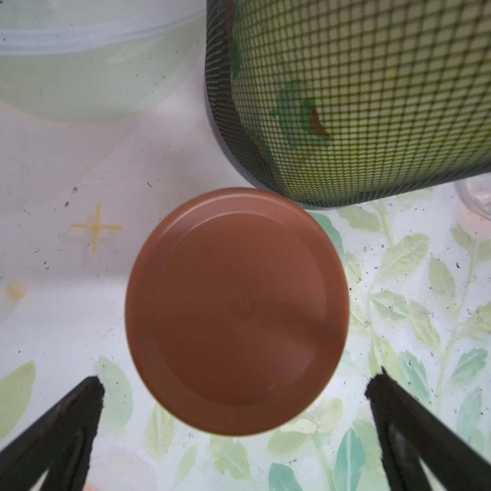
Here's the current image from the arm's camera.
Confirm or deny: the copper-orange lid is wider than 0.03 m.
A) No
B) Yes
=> B)
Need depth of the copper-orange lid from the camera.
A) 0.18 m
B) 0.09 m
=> B)
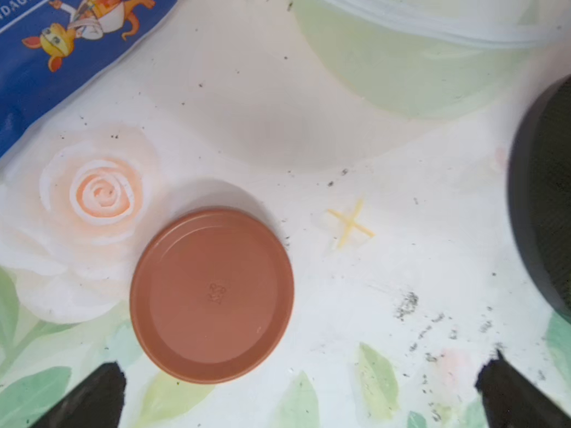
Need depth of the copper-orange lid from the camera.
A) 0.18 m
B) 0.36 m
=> A)
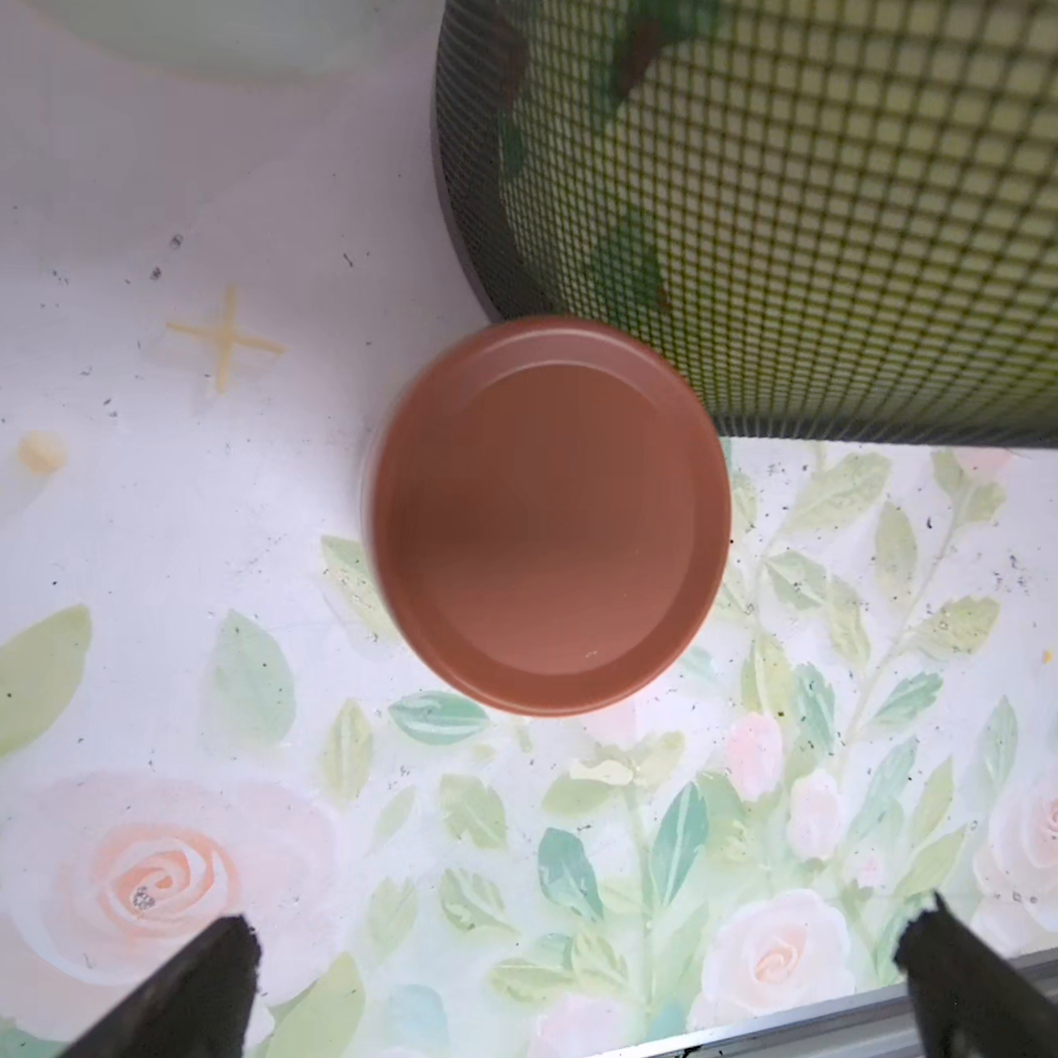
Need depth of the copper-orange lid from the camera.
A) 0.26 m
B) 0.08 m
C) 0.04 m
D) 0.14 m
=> D)
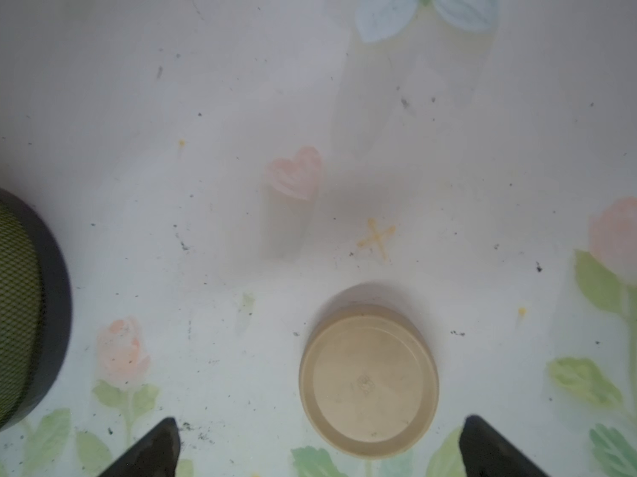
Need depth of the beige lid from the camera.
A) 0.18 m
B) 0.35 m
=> A)
